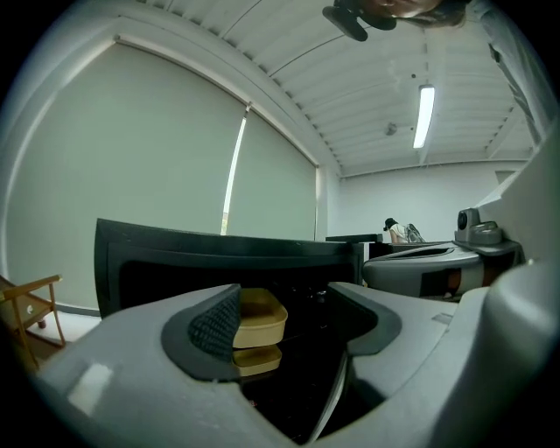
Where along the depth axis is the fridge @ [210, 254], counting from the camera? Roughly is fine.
Relative to the camera, the fridge @ [210, 254] sits at a depth of 11 centimetres.
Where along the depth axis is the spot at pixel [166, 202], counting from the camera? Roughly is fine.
Relative to the camera, the spot at pixel [166, 202] sits at a depth of 73 centimetres.
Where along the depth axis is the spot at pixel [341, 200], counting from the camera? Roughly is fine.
Relative to the camera, the spot at pixel [341, 200] sits at a depth of 316 centimetres.
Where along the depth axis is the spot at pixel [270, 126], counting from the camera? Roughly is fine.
Relative to the camera, the spot at pixel [270, 126] sits at a depth of 154 centimetres.
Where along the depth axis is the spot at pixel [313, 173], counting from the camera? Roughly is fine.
Relative to the camera, the spot at pixel [313, 173] sits at a depth of 245 centimetres.
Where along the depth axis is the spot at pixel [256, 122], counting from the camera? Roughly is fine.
Relative to the camera, the spot at pixel [256, 122] sits at a depth of 136 centimetres.
